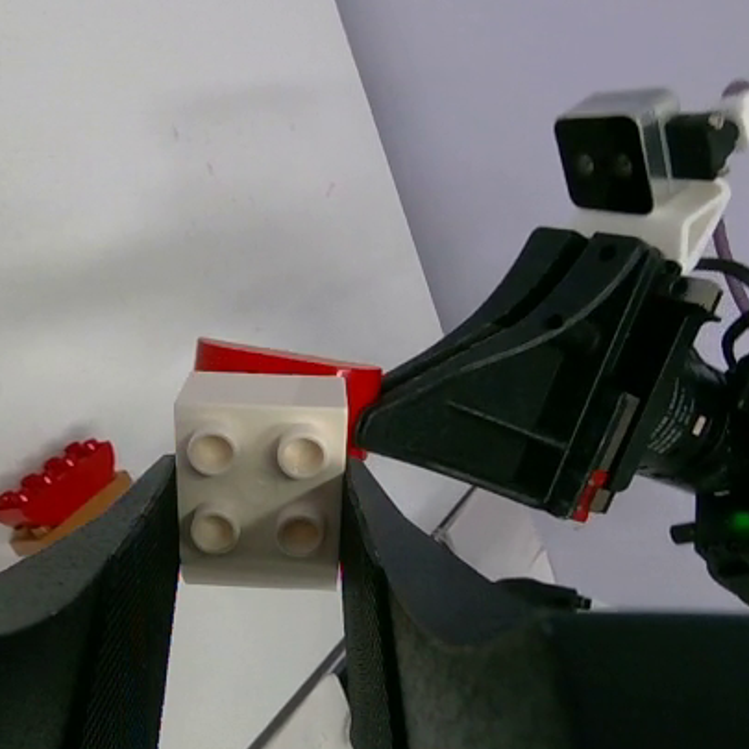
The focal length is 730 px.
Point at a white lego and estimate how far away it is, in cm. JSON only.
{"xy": [261, 437], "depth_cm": 13.5}
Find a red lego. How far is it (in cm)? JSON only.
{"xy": [73, 478], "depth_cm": 37.1}
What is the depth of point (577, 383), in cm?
25.0
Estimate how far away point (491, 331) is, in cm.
25.4
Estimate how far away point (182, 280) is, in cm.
49.1
